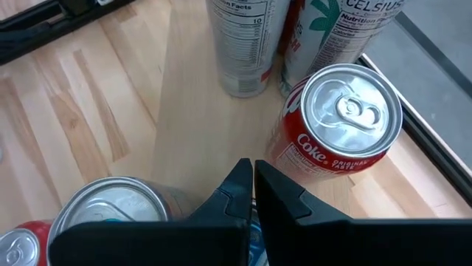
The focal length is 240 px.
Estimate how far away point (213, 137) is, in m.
0.25
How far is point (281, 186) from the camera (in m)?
0.08
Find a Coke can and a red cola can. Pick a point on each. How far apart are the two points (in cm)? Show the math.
Coke can: at (336, 129), depth ≈ 12.6 cm
Red cola can: at (23, 242), depth ≈ 24.8 cm
Offset in the image plane ≈ 29.7 cm
Depth offset = 24.8 − 12.6 = 12.2 cm
Total distance = √(offset in the image plane² + depth offset²) = √(29.7² + 12.2²) = 32.1 cm
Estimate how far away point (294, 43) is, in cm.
18.7
